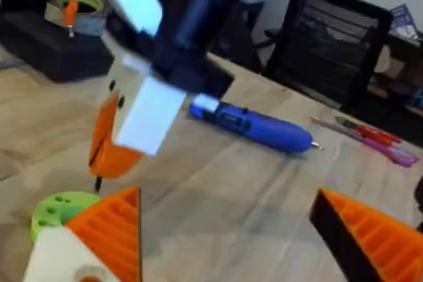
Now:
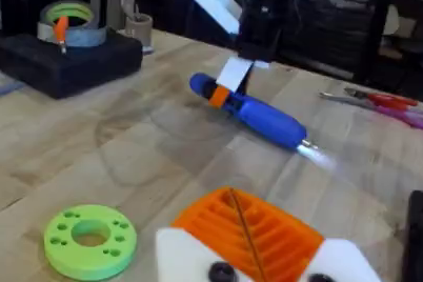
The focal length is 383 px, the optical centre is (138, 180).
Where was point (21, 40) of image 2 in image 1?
[28, 18]
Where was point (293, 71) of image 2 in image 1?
[288, 92]
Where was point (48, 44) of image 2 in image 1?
[55, 26]
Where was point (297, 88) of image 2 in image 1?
[291, 109]
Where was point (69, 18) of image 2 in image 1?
[80, 3]
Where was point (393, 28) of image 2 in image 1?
[383, 67]
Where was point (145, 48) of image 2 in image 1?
hidden
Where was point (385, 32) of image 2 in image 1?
[376, 69]
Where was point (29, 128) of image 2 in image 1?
[26, 107]
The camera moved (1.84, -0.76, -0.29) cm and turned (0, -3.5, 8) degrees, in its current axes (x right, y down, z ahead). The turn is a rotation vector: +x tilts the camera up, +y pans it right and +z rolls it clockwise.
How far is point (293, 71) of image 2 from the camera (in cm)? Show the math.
Match in image 1: (288, 92)
Lens distortion: small
Corrected for the turn = (288, 92) rotated by (0, 3.5, -8) degrees = (301, 68)
Shift in x = 301 − 293 = 8 px, too small to triangulate
Depth ≈ 87.8 cm
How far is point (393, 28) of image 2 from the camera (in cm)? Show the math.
Match in image 1: (383, 67)
Lens distortion: small
Corrected for the turn = (383, 67) rotated by (0, 3.5, -8) degrees = (398, 26)
Shift in x = 398 − 393 = 5 px, too small to triangulate
Depth ≈ 163.3 cm
